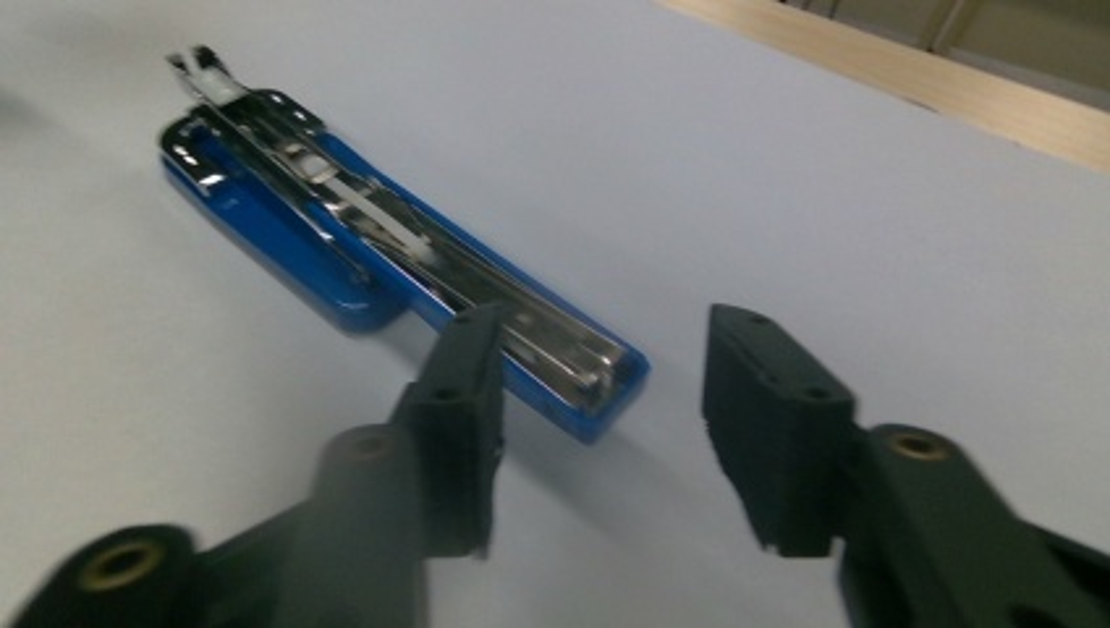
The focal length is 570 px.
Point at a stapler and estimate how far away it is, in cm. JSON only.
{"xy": [396, 262], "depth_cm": 15.9}
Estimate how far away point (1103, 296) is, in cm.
19.6
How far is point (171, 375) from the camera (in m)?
0.17
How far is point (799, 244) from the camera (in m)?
0.21
